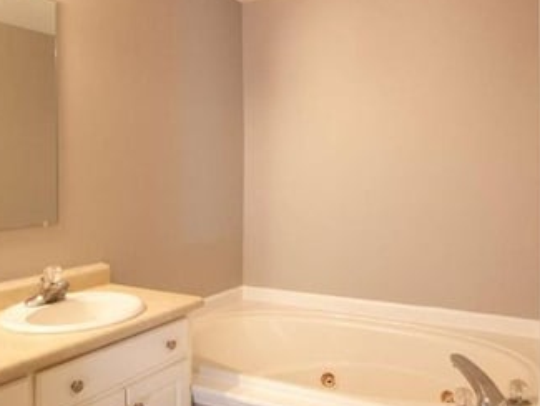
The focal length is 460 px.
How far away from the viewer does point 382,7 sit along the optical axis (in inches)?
101

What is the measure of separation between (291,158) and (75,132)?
51.7 inches

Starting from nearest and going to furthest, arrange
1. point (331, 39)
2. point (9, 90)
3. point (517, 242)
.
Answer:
point (9, 90)
point (517, 242)
point (331, 39)

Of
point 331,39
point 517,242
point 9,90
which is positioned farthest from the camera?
point 331,39

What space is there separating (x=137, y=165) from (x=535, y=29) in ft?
6.79

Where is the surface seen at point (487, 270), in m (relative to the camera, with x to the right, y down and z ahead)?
(1.13, 0.34, 2.37)

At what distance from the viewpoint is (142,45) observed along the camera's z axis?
2301 millimetres

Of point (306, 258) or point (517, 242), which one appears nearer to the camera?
point (517, 242)

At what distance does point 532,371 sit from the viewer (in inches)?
77.2

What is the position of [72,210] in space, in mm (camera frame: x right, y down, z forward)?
(-832, 24, 2029)

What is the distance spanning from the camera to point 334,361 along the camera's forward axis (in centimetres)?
261

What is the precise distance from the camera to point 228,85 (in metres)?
2.90

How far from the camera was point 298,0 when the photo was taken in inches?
110

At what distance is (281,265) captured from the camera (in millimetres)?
2988

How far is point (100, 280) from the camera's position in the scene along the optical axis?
2.07 metres

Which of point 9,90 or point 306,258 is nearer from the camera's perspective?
point 9,90

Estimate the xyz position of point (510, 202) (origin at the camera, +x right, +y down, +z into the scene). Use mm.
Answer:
(1226, -9, 2295)

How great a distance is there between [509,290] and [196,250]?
66.2 inches

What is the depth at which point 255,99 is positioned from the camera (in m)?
3.00

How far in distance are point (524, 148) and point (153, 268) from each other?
196 centimetres

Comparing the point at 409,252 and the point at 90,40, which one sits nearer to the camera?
the point at 90,40

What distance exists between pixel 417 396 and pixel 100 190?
183cm

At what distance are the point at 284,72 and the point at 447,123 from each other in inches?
41.7
